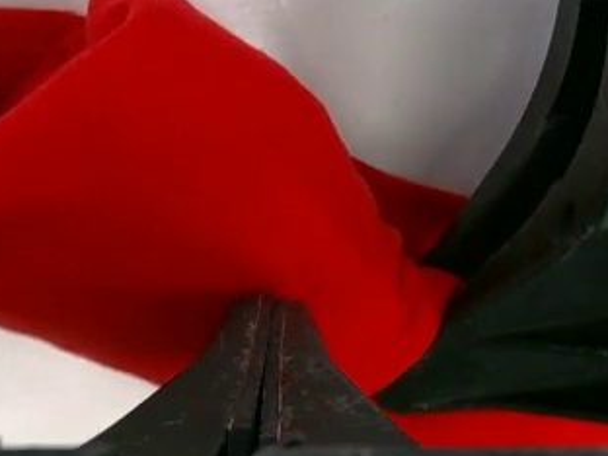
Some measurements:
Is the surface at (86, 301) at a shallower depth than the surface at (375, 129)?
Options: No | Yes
Yes

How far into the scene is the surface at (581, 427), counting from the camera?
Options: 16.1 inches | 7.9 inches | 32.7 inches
7.9 inches

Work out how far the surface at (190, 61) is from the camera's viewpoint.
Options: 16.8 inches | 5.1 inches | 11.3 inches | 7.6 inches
5.1 inches

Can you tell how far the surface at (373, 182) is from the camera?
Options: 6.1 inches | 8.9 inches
8.9 inches

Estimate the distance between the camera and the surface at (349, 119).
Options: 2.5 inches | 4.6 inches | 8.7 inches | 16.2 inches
8.7 inches

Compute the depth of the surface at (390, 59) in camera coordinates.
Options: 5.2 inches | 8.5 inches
8.5 inches

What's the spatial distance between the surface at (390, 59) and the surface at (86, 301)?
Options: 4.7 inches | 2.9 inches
4.7 inches

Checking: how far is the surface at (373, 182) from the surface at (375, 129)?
0.6 inches.

